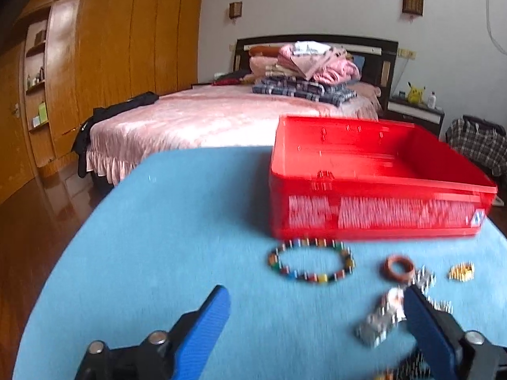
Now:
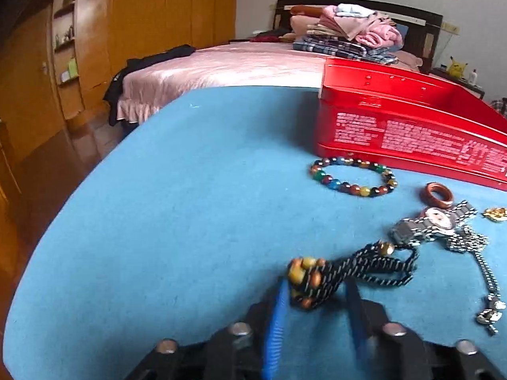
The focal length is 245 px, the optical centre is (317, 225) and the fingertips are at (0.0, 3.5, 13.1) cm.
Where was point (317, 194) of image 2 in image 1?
[276, 288]
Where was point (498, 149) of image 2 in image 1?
[460, 202]
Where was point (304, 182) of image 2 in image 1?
[262, 275]
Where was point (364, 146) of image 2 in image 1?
[319, 228]
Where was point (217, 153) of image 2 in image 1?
[178, 242]
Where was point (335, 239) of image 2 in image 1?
[296, 340]
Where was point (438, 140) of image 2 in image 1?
[395, 208]
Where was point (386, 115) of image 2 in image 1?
[339, 193]
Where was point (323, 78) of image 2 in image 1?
[274, 152]
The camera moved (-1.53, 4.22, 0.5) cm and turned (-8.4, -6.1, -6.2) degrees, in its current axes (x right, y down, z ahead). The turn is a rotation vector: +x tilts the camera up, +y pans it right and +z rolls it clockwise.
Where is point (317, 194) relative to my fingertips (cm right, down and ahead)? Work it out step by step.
In image 1: (276, 288)
Lens distortion: small
Corrected for the turn = (276, 288) rotated by (8.4, 6.1, 6.2) degrees = (299, 247)
Shift in y = 247 - 194 = 53 px
Pixels from centre = 247 - 225 = 22 px
Depth = (focal length * move down - pixels from centre * move ahead) / shift = (245 * 4.22 - 22 * 0.5) / 53 = (1033.9 - 11) / 53 = 1022.9 / 53 = 19.3 cm
Right of the camera = (x - centre x) * depth / focal length = (317 - 317) * 19.3 / 245 = 0.0 cm
Down from the camera = (y - centre y) * depth / focal length = (194 - 225) * 19.3 / 245 = -2.4 cm
From the fingertips = (right, down, depth) - fingertips = (0.0, -2.4, 19.3) - (0.0, 3.5, 13.1) = (0.0, -5.9, 6.2) cm
Between the fingers? no
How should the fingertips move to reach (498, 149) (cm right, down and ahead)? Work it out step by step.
In image 1: (460, 202)
Lens distortion: too large to triangulate
Depth by eye ~ 19.1 cm
Right of the camera ~ 18.6 cm
Down from the camera ~ -7.8 cm
From the fingertips = (right, down, depth) - fingertips = (18.6, -7.8, 19.1) - (0.0, 3.5, 13.1) = (18.6, -11.3, 6.0) cm
Between the fingers? no
